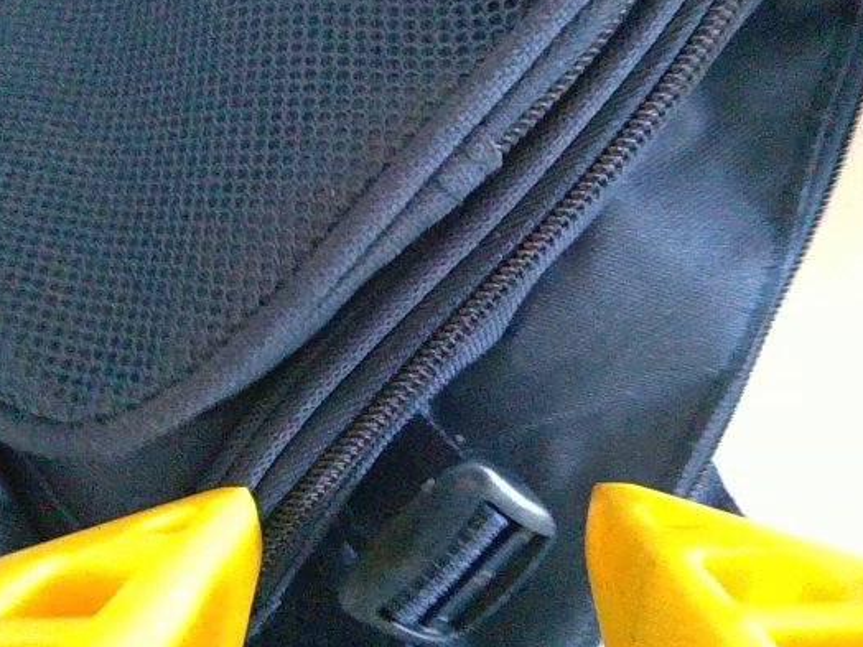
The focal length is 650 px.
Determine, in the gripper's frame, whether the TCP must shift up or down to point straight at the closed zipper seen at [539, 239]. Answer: Up.
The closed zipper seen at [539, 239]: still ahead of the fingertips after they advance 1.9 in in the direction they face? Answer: No.
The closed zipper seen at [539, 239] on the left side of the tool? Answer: No.
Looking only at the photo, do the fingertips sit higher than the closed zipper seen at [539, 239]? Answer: No.
